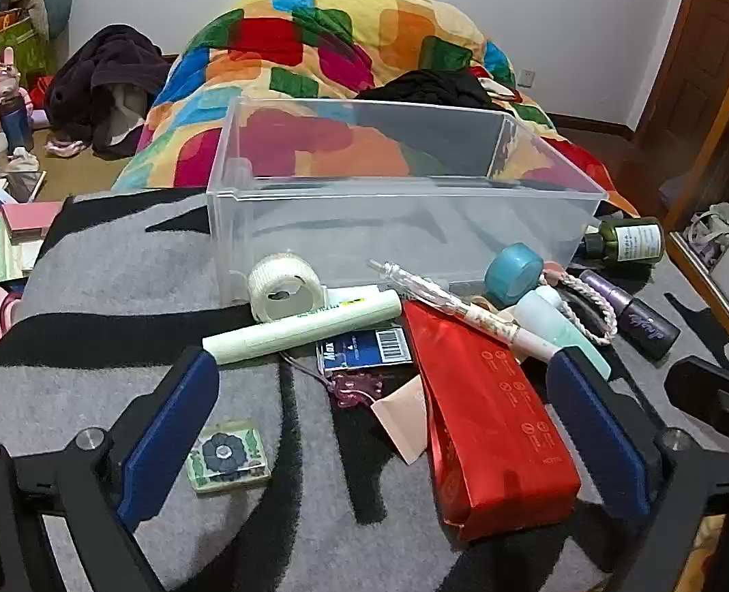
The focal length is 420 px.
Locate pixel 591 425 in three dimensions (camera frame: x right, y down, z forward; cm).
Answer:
(5.1, 3.1, 8.3)

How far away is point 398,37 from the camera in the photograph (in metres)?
0.815

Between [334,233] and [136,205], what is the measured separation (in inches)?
7.62

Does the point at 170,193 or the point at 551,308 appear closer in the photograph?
the point at 551,308

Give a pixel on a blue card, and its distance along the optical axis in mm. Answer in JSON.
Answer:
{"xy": [362, 351], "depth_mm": 219}

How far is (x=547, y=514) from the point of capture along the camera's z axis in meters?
0.147

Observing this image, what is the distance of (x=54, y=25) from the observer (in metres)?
1.055

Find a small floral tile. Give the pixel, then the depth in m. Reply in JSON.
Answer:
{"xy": [228, 454], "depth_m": 0.168}

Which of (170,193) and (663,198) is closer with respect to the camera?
(170,193)

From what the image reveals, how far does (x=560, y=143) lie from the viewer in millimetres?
743

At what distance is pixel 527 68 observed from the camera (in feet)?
5.861

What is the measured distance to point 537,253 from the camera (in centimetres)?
27.7

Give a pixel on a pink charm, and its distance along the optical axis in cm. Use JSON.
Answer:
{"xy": [355, 386], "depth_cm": 20.5}

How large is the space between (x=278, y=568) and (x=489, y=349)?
0.485 ft

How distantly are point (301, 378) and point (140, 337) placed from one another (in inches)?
3.69

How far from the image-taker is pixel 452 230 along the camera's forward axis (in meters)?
0.243

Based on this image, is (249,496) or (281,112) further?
(281,112)

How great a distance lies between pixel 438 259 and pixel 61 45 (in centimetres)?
201.1

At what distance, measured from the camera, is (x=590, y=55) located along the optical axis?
1.738 meters

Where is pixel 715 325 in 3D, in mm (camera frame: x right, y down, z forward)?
(299, 39, 268)
